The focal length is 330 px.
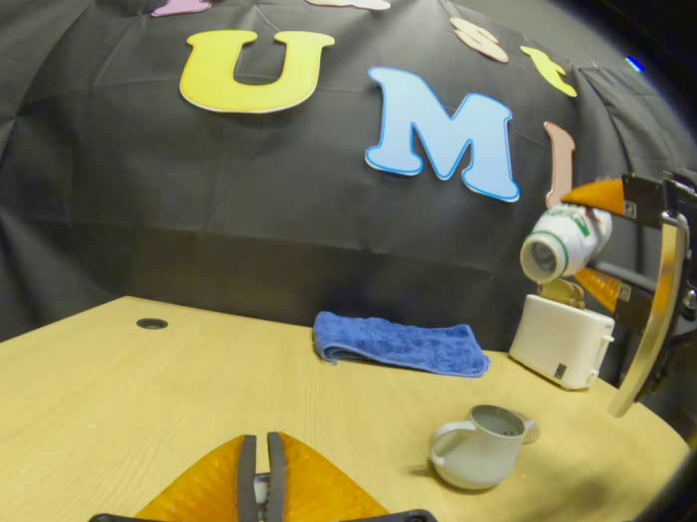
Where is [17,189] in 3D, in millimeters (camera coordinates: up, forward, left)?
(239, 424, 732)

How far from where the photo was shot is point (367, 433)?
302 millimetres

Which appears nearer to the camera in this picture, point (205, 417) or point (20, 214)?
point (205, 417)

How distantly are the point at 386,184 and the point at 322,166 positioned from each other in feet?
0.46

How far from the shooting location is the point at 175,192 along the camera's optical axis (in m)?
0.57

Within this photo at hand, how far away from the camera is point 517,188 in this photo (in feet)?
2.33

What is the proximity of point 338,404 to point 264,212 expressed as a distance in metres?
0.44

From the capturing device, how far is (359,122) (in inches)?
26.04

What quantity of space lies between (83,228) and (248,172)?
395mm

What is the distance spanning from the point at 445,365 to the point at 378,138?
0.54 m

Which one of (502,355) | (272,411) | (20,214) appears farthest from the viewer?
(502,355)

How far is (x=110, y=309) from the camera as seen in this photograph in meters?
0.51

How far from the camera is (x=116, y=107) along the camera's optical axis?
1.633 ft

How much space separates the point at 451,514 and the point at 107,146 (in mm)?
867

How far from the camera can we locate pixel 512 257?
2.365ft

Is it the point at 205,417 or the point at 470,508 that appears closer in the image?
the point at 470,508

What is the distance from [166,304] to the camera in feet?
2.05

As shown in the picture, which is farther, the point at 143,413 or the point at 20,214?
the point at 20,214

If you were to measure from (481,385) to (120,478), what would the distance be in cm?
55.4

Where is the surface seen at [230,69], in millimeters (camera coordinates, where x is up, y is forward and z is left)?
(514, 577, 220)

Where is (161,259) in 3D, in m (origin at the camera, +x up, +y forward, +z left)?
(0.013, 0.597, 0.395)

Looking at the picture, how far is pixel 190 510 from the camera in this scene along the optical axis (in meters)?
0.05

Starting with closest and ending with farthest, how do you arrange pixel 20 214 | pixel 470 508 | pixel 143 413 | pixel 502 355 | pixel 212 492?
pixel 212 492 → pixel 470 508 → pixel 143 413 → pixel 20 214 → pixel 502 355
